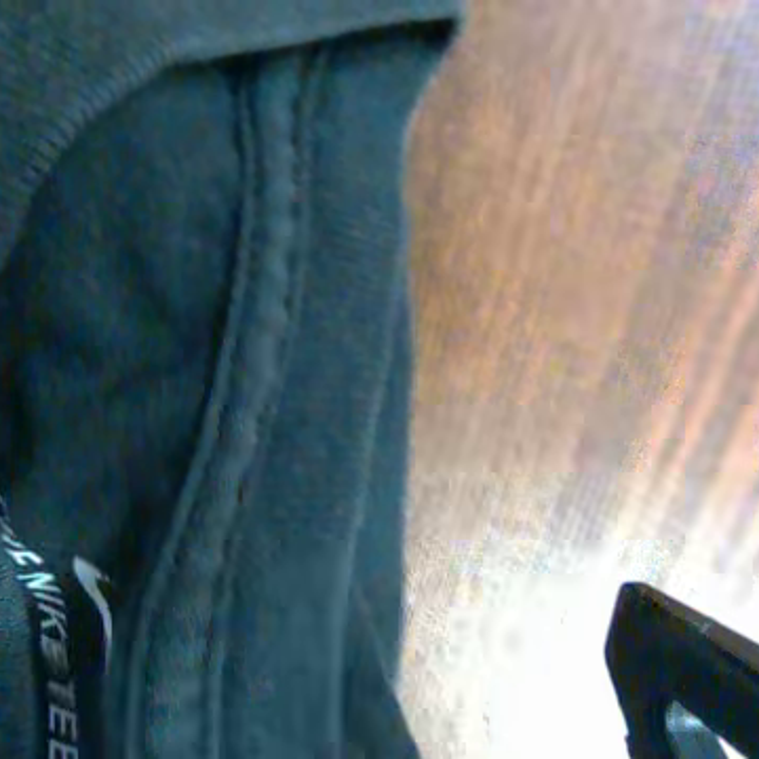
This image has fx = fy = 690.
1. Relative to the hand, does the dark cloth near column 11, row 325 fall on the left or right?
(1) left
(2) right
(1) left
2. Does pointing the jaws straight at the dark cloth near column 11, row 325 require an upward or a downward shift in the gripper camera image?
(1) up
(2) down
(1) up
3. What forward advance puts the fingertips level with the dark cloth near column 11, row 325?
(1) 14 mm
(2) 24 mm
(2) 24 mm
